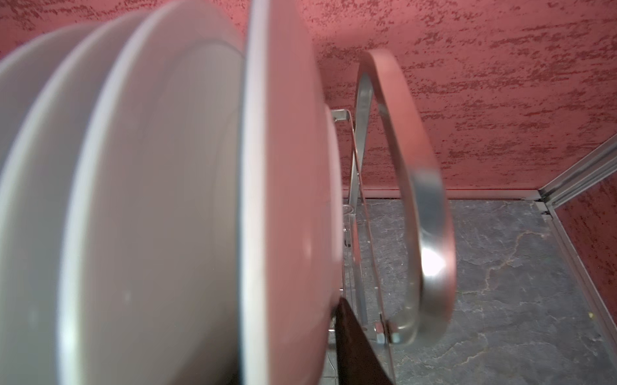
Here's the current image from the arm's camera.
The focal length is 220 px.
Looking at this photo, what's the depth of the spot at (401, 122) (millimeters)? About 89 millimetres
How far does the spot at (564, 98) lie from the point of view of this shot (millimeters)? About 330 millimetres
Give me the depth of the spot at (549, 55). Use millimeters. About 282 millimetres
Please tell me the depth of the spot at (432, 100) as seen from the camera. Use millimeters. About 342 millimetres
